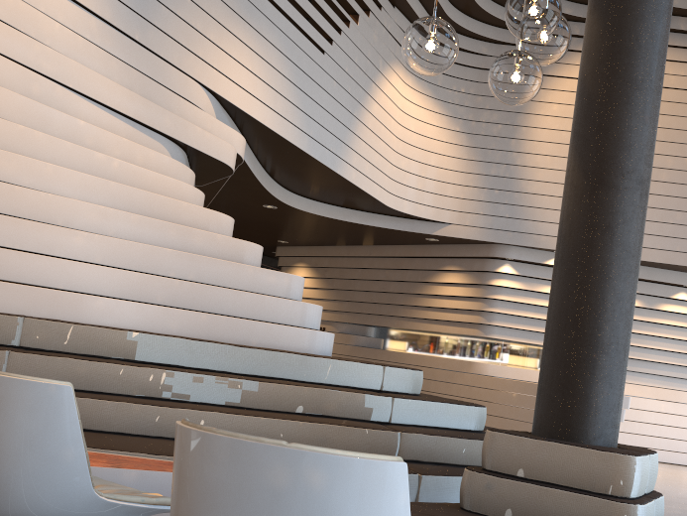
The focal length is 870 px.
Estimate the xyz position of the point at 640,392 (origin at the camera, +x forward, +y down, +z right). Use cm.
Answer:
(1256, 197, 436)

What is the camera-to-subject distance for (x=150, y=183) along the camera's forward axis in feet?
19.5

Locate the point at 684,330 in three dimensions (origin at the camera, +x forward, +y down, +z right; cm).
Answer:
(1233, 104, 490)

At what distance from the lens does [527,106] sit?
11914 mm

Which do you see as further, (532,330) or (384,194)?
(532,330)

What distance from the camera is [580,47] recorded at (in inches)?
466

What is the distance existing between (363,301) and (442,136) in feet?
11.3

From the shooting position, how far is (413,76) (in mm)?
11601

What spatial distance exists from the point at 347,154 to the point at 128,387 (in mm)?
5596

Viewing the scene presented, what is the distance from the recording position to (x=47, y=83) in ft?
17.8

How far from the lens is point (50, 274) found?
4.96 m

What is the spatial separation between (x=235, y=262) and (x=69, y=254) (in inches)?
47.7

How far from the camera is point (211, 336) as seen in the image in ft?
17.7

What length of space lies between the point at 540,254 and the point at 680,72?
3.01 meters

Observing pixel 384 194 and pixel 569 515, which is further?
pixel 384 194

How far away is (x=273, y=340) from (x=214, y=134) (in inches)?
91.2

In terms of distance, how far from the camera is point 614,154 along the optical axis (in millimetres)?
3769

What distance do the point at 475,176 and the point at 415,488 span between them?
307 inches

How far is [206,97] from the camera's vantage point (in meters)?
7.15

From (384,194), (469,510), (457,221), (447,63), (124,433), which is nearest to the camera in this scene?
(447,63)

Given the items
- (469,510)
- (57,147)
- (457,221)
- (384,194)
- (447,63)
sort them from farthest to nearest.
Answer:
(457,221), (384,194), (57,147), (469,510), (447,63)

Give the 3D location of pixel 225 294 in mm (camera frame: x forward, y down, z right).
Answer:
(5590, 233, -748)
